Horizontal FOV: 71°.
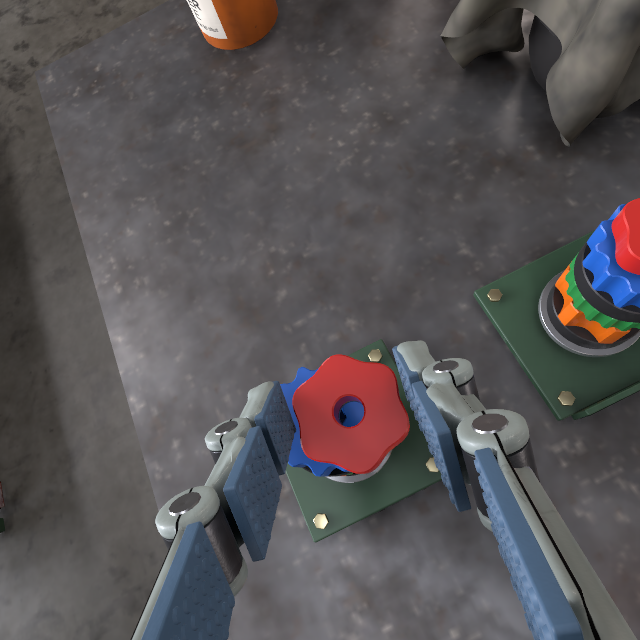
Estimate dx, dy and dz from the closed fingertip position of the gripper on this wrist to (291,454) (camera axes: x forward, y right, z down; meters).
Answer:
(0.059, -0.023, 0.034)

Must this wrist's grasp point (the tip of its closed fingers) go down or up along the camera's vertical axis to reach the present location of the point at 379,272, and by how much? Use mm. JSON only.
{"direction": "up", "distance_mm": 74}

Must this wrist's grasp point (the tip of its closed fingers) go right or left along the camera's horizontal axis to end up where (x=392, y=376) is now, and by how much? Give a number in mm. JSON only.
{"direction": "right", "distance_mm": 21}

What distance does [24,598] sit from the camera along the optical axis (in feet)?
4.133

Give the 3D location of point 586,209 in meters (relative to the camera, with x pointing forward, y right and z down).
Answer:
(0.358, 0.214, -0.089)

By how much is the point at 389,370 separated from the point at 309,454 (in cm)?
4.8

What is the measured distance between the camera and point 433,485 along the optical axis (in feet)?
1.031

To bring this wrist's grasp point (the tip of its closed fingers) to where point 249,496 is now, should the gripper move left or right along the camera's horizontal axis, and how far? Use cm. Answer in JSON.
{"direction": "left", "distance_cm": 2.8}

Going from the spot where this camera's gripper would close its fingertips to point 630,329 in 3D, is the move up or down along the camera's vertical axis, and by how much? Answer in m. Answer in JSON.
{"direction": "up", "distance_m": 0.029}

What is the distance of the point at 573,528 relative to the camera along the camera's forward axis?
290 mm

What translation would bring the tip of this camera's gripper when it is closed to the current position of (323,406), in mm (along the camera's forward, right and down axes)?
(20, -7, 2)

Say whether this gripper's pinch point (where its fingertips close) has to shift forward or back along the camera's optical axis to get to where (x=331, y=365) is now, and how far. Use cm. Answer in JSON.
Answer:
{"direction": "forward", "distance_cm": 2.5}

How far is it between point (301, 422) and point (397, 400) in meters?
0.041

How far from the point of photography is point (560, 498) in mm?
297

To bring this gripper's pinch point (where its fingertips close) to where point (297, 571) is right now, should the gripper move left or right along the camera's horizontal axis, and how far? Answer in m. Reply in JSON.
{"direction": "left", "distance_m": 0.025}

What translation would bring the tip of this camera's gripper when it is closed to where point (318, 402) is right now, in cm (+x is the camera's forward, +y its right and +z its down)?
(2.1, -0.9, 0.1)

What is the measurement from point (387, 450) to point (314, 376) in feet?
0.140

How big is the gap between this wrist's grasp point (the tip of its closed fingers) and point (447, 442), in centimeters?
6.0

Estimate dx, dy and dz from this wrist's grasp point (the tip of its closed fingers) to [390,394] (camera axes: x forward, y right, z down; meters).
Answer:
(0.016, 0.020, -0.004)

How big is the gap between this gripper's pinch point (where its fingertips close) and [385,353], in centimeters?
18.2
